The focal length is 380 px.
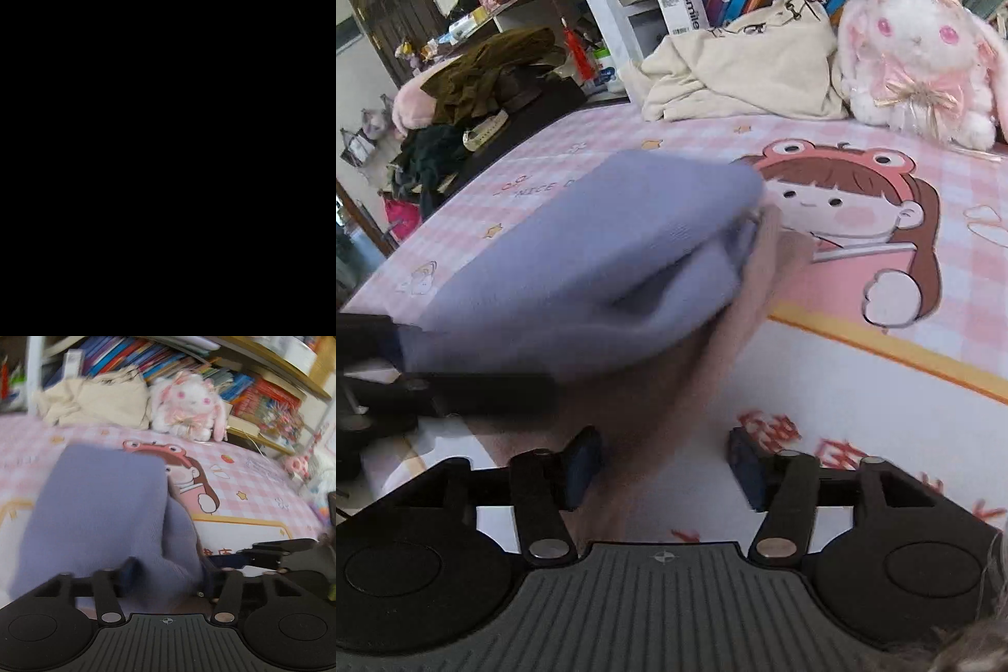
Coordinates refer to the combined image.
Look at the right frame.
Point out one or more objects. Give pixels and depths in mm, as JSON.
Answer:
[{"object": "white plush rabbit", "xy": [929, 68], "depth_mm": 220}, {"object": "crumpled cream garment", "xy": [742, 68], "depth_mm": 384}]

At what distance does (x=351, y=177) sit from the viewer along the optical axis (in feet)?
5.650

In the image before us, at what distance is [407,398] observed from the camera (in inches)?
2.93

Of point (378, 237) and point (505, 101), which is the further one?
point (378, 237)

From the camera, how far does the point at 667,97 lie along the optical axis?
44.5 cm

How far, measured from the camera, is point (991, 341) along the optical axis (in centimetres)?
15.2

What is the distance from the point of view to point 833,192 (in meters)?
0.262

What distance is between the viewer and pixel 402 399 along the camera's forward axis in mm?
74

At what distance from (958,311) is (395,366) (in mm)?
278

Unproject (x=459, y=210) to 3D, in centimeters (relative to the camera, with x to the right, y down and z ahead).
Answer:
(-31.8, -19.1, 49.5)

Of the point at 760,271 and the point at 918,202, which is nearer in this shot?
the point at 760,271

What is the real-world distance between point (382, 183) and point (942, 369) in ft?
9.469

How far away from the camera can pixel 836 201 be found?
25.3 centimetres

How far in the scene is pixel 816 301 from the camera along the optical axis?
8.01 inches

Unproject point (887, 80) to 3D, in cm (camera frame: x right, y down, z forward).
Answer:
(20.6, -24.2, 26.3)

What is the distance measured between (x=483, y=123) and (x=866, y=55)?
668mm

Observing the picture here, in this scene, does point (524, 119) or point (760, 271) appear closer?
point (760, 271)

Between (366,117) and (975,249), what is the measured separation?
294.2 cm
